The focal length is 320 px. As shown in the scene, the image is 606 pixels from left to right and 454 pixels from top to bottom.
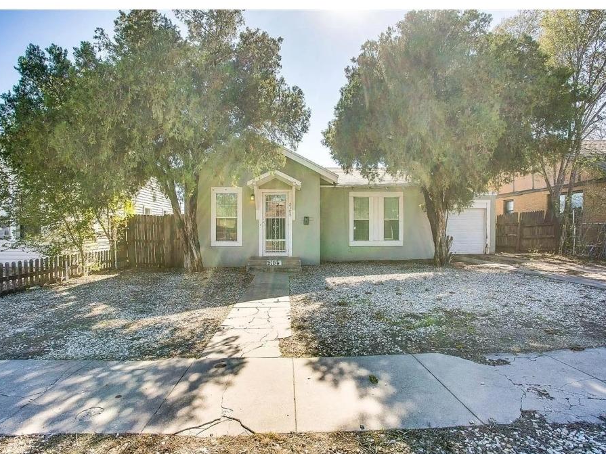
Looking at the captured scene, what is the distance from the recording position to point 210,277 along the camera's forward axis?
8730 millimetres

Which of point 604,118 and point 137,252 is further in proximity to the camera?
point 604,118

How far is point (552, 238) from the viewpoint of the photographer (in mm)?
13849

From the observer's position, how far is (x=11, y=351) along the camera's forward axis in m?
3.56

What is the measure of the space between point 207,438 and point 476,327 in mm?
3869

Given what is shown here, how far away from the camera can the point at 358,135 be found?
976 centimetres

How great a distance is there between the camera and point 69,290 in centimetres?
705

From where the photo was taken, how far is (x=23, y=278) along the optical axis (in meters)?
6.96

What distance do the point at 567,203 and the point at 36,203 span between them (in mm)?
18005

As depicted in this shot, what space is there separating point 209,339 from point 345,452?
98.3 inches

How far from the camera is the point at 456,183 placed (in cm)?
945

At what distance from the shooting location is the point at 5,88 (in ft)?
23.0

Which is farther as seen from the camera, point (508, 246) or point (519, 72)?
point (508, 246)

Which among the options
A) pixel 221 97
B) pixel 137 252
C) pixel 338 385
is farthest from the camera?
pixel 137 252

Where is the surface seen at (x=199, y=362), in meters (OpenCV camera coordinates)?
(-1.07, 1.40, 3.20)

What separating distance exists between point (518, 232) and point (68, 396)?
17345 mm

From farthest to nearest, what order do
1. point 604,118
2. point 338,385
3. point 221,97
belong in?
point 604,118, point 221,97, point 338,385

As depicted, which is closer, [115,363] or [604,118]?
[115,363]

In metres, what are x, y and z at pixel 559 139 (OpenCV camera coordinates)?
(7.43, -2.51, 9.67)

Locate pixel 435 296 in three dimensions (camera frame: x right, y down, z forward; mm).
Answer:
(2589, 1369, 6350)

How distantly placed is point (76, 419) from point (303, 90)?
8.53m

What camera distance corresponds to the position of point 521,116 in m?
8.95

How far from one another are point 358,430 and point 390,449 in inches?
9.5
